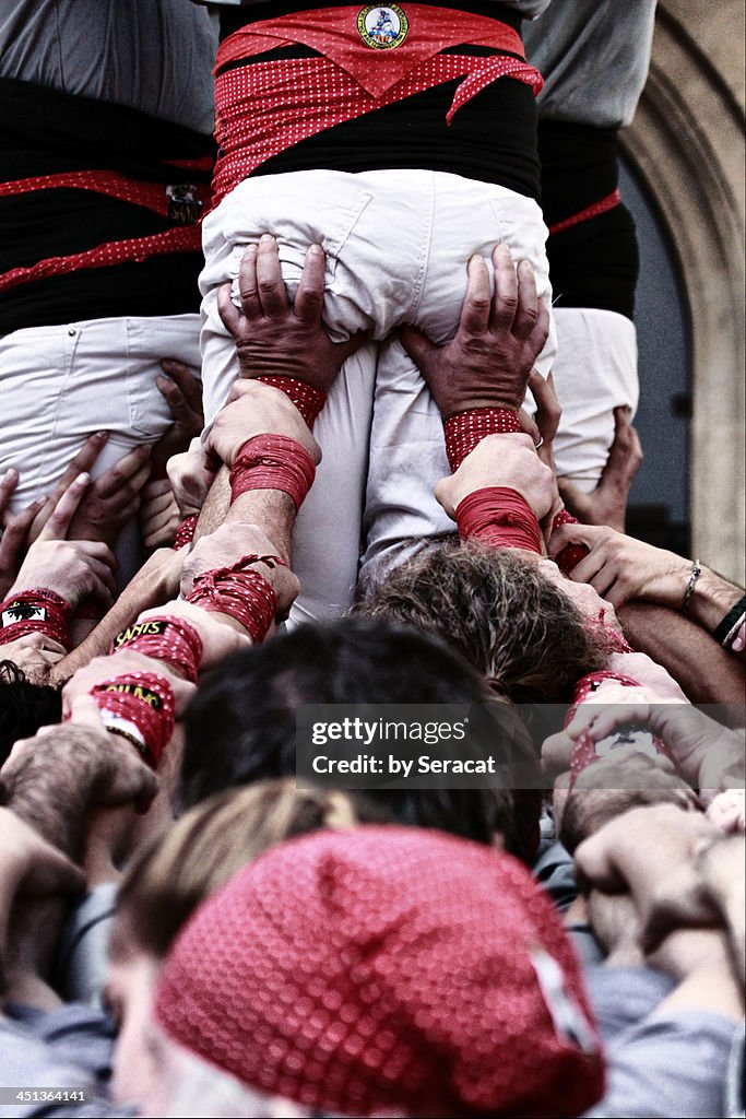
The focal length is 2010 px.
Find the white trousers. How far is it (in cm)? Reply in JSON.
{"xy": [378, 381], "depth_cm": 229.6}
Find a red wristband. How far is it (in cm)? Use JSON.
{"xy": [239, 595], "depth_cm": 179.9}
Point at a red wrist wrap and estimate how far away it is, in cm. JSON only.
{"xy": [584, 738], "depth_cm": 156.1}
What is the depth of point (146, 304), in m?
2.61
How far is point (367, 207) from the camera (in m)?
2.17
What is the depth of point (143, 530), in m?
2.70
